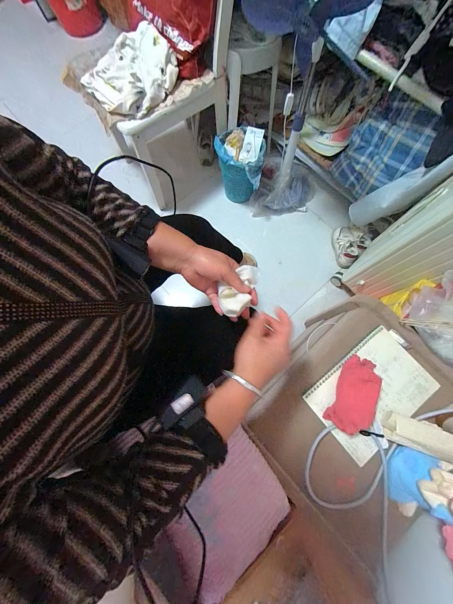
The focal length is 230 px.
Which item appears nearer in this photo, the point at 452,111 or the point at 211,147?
the point at 452,111

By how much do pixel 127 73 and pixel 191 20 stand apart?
0.24 m

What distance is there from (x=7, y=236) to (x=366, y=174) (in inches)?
41.77

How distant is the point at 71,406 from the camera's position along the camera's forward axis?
7.53 inches

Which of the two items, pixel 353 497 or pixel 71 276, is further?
pixel 353 497

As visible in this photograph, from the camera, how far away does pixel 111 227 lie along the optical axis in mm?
325

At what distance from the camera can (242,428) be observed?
473 millimetres

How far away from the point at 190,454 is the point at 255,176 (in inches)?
37.21

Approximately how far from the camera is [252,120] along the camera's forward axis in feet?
3.69

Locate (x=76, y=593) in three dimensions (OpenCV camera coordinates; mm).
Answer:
(-118, 228, 178)

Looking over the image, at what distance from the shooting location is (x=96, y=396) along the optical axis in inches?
8.50

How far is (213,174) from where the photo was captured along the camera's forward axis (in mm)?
1175

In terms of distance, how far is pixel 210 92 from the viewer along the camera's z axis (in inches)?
32.17

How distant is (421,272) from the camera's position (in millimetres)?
627

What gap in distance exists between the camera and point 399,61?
2.024 ft

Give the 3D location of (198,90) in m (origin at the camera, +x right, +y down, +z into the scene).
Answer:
(-0.095, -0.732, 0.783)

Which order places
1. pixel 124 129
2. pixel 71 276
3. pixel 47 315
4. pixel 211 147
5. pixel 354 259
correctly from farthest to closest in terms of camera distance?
pixel 211 147 → pixel 354 259 → pixel 124 129 → pixel 71 276 → pixel 47 315

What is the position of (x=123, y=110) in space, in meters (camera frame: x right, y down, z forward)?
(-0.329, -0.614, 0.725)

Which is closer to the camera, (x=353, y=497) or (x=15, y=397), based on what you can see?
(x=15, y=397)

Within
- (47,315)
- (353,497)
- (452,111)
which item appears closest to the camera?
(47,315)

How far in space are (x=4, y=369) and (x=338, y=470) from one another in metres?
0.58

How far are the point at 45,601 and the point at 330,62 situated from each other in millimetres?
1347

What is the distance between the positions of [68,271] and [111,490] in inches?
8.88
